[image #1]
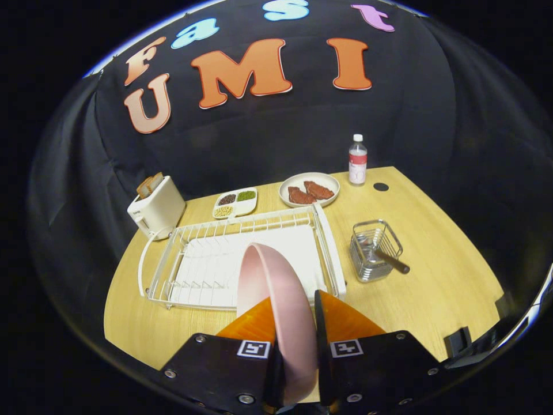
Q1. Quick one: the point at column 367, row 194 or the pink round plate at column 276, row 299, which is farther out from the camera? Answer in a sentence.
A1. I think the point at column 367, row 194.

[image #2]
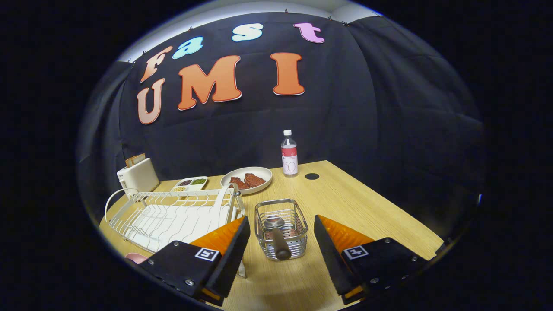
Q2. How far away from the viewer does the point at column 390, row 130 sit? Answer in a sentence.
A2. The camera is 56.9 centimeters from the point at column 390, row 130.

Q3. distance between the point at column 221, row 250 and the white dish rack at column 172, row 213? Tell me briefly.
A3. About 36.9 centimeters, straight-line.

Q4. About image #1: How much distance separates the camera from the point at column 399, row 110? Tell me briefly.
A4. Estimated at 54.1 centimeters.

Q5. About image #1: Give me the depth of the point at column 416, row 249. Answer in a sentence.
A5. The camera is 32.9 centimeters from the point at column 416, row 249.

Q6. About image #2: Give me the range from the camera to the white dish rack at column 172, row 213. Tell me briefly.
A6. 30.1 centimeters.

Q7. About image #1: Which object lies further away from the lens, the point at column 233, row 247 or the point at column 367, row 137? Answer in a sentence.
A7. The point at column 367, row 137 is the farther one.

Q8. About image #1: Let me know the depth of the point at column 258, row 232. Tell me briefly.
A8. 49.0 centimeters.

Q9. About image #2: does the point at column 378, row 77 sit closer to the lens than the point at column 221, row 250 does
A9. Nope

